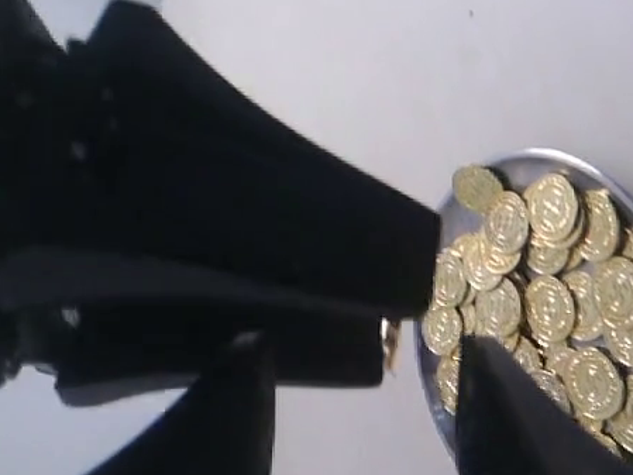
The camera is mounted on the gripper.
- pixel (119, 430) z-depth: 70.7 cm.
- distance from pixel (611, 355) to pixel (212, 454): 30.5 cm.
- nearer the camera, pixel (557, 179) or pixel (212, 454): Pixel (212, 454).
